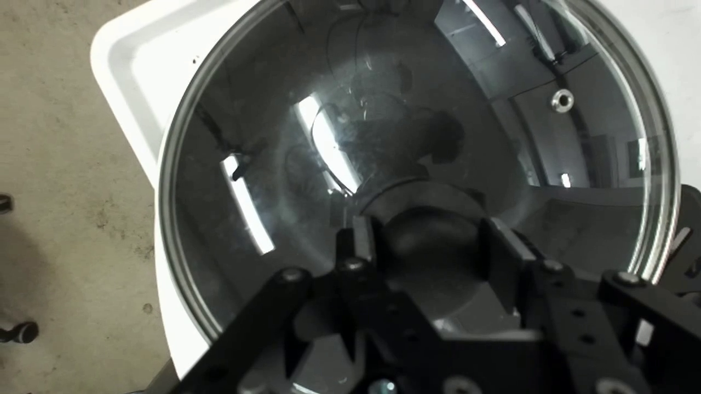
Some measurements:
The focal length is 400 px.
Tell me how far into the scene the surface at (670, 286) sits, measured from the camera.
28.2 centimeters
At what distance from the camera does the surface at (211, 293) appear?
20.8 centimeters
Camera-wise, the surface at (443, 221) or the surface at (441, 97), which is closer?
the surface at (443, 221)
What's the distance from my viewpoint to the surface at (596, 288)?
12.1 centimeters
